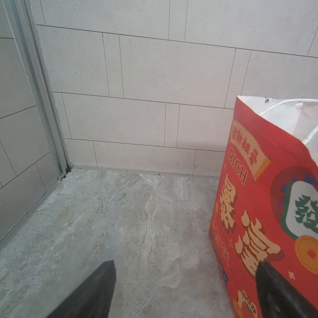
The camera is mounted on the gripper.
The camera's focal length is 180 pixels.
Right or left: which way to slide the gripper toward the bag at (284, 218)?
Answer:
Right.
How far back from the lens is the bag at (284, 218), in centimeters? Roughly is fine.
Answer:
Approximately 15 centimeters.
